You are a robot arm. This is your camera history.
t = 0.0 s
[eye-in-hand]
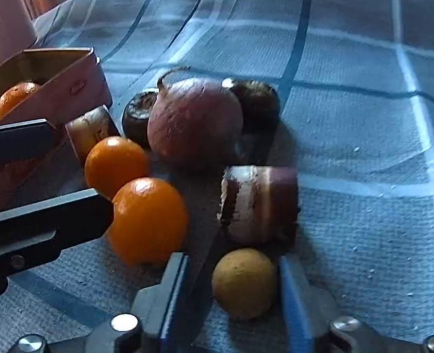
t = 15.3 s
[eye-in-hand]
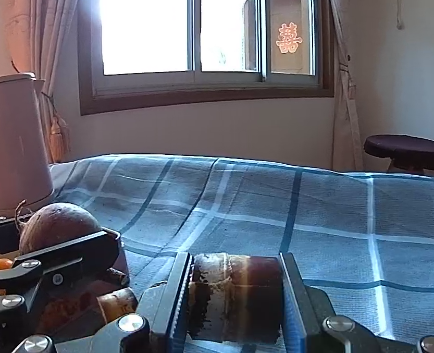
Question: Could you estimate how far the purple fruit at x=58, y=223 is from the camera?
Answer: 141mm

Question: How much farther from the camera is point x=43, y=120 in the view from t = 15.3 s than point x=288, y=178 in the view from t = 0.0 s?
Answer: 887mm

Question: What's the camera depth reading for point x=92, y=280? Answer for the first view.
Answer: 136mm

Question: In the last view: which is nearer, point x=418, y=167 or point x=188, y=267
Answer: Point x=188, y=267

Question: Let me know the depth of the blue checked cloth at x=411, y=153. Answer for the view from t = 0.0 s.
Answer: 161mm

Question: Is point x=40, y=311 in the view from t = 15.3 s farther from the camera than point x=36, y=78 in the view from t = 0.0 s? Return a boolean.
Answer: False

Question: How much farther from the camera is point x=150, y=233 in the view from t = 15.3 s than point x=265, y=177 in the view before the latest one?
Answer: 266mm

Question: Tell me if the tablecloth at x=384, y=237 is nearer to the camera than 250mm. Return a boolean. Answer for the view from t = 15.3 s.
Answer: False

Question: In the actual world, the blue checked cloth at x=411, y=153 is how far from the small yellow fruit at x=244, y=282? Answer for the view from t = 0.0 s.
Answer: 126mm

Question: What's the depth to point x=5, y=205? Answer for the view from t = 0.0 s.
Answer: 183mm

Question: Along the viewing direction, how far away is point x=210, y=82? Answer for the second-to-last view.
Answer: 158mm

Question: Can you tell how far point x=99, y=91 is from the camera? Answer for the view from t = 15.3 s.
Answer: 1255mm

